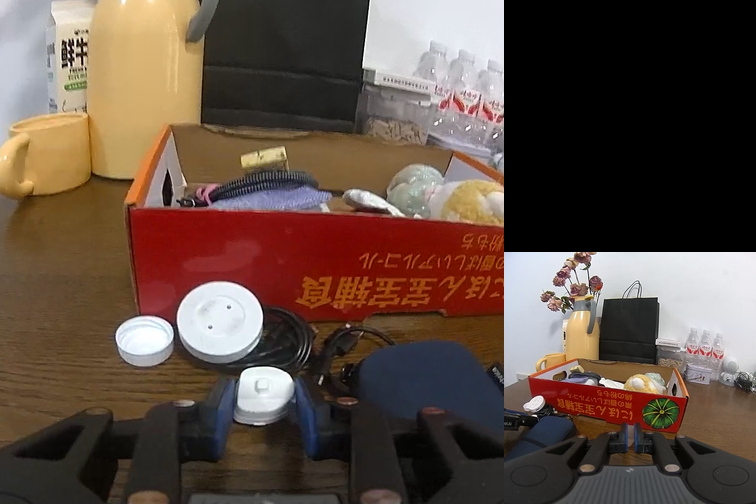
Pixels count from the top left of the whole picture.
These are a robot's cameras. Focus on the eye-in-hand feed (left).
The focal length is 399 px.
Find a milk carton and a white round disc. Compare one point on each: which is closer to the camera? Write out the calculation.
Milk carton: pixel (69, 60), depth ≈ 40.8 cm
White round disc: pixel (219, 325), depth ≈ 18.3 cm
Compare the depths: 18.3 < 40.8
Closer to the camera: white round disc
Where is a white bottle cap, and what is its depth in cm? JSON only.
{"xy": [144, 340], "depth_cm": 19.2}
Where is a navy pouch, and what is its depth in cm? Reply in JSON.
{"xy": [429, 385], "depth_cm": 15.4}
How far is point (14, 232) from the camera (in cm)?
30.6
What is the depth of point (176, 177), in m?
0.354
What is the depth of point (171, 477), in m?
0.066
